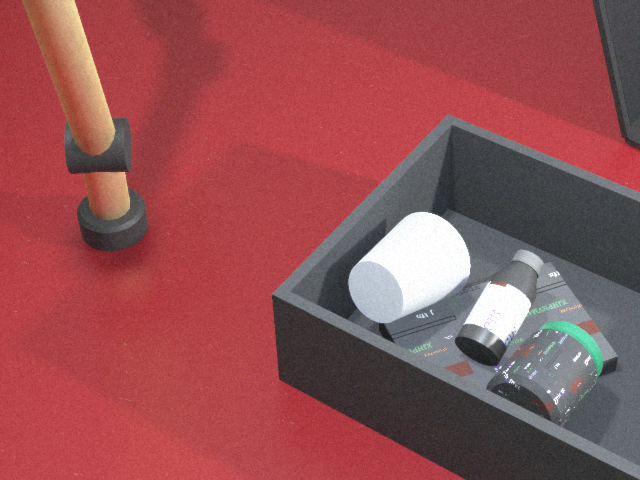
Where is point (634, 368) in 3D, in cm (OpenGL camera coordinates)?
(29.9, -12.2, -133.1)

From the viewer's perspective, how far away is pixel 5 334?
54.86 inches

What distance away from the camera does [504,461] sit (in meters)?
1.197

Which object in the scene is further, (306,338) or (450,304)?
(450,304)

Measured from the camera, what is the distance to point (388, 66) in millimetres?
1679

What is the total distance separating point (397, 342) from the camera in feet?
4.375

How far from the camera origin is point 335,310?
1356mm

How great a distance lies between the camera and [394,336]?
1.339 m

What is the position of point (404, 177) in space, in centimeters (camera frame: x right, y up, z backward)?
(8.2, 6.1, -136.8)

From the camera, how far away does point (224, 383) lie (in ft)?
4.393

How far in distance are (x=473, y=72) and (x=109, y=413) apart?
0.630 meters

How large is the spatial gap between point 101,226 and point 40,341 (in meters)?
0.140

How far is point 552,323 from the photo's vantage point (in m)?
1.263

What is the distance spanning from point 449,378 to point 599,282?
0.981 feet

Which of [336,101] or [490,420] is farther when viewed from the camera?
[336,101]

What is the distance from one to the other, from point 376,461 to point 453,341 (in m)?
0.144

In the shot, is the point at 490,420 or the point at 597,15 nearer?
the point at 490,420
